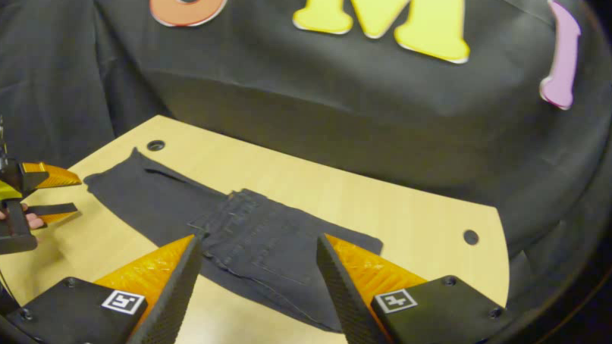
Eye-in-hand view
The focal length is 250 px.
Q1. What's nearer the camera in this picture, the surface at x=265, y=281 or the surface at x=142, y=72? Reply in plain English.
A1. Between the surface at x=265, y=281 and the surface at x=142, y=72, the lens is nearest to the surface at x=265, y=281.

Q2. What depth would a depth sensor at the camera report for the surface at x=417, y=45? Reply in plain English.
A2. The surface at x=417, y=45 appears at a camera distance of 39.5 centimeters.

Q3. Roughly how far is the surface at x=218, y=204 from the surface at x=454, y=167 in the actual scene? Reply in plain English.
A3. The direct distance between the surface at x=218, y=204 and the surface at x=454, y=167 works out to 57.7 centimeters.

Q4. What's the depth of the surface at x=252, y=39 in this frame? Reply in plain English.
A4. The z-distance from the camera to the surface at x=252, y=39 is 47.2 centimeters.

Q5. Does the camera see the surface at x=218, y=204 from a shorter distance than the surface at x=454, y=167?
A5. yes

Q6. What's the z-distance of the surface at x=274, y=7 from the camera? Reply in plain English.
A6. The distance from the camera to the surface at x=274, y=7 is 41.6 centimeters.

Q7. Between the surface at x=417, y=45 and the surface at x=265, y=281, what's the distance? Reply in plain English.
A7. Going straight from the surface at x=417, y=45 to the surface at x=265, y=281 covers 55.3 centimeters.

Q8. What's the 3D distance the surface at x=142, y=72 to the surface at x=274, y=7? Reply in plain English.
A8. Measured point to point, the surface at x=142, y=72 and the surface at x=274, y=7 are 49.0 centimeters apart.

